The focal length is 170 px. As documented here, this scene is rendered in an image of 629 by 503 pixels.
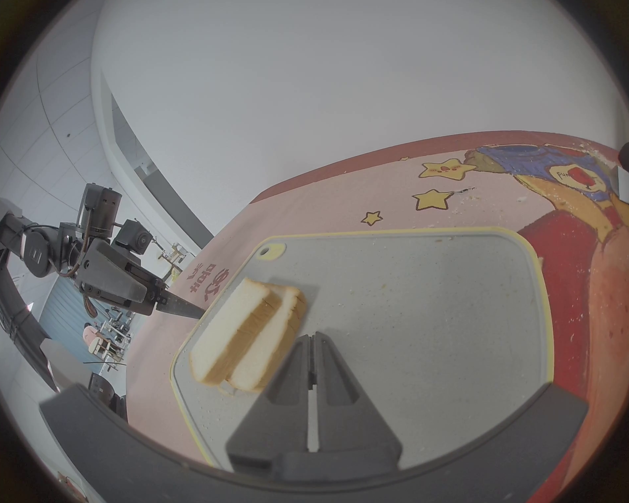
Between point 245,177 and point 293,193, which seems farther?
point 245,177

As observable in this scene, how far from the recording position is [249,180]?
55.9 centimetres

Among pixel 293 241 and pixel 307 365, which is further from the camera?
pixel 293 241

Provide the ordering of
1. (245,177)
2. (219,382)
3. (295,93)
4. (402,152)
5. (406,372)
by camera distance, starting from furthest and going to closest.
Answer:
(245,177) → (295,93) → (402,152) → (219,382) → (406,372)

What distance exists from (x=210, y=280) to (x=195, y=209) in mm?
1040

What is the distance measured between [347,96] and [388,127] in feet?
0.329

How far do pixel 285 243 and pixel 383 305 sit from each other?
13.3 centimetres

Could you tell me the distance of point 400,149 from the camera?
0.852 feet

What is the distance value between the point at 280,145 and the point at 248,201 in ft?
1.020

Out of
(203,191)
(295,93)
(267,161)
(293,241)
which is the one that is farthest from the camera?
(203,191)

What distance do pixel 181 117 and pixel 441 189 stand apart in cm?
85.4

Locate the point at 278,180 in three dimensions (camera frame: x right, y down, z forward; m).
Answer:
(-0.111, -0.220, 0.500)

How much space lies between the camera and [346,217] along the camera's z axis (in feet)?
0.584

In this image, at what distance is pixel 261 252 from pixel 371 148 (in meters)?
0.303

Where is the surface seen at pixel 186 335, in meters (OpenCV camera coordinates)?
(-0.153, 0.100, 0.163)

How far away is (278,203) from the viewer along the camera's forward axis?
0.340 metres

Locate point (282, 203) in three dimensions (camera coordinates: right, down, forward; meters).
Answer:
(-0.064, -0.095, 0.328)

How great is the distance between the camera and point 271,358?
0.083m

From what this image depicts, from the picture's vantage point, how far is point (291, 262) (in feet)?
0.536

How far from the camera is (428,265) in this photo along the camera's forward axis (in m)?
0.092

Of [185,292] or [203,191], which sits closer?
[185,292]

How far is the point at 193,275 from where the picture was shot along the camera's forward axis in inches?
11.63

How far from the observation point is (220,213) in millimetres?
837
